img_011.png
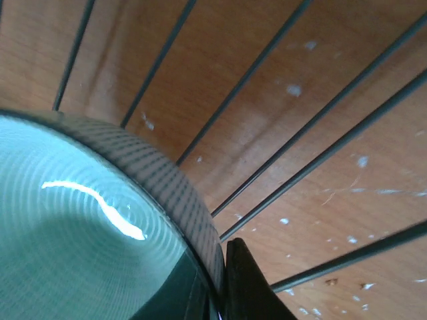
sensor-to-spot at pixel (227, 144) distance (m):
0.133
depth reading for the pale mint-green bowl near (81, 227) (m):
0.124
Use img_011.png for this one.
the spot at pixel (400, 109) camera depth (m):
0.106
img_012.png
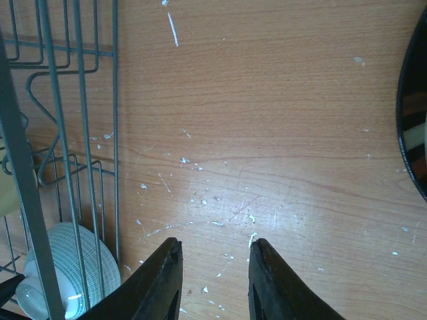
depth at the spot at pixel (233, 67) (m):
0.191
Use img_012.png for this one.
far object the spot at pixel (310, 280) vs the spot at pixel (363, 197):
spot at pixel (310, 280)
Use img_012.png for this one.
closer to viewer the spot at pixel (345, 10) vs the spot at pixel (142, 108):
spot at pixel (345, 10)
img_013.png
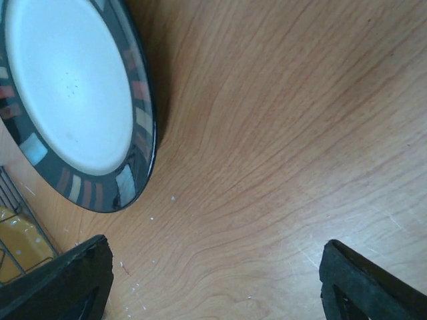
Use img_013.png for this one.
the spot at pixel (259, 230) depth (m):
0.185
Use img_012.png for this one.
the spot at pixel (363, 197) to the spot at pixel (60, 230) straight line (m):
0.293
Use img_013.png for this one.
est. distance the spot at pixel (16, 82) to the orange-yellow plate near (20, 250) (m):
0.262
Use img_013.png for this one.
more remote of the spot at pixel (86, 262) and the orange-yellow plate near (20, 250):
orange-yellow plate near (20, 250)
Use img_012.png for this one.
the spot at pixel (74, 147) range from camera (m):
0.269
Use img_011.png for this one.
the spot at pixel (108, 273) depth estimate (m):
0.126
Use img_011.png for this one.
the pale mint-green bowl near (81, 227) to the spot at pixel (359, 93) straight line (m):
0.138
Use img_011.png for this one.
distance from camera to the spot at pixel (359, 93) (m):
0.106
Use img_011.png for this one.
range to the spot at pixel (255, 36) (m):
0.102
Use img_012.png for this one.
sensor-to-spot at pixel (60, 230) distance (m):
0.278
